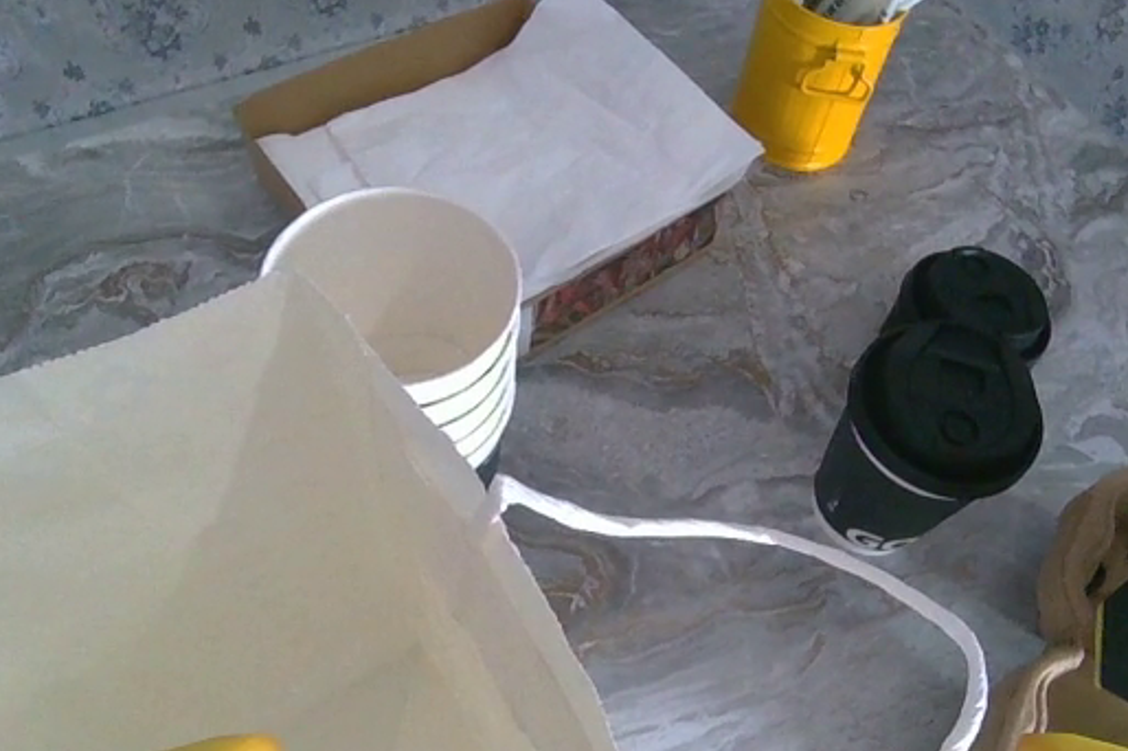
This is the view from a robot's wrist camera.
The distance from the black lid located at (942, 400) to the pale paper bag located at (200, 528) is 293 millimetres.
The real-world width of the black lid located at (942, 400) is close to 86 millimetres.
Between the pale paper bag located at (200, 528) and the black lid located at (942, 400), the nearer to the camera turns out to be the pale paper bag.
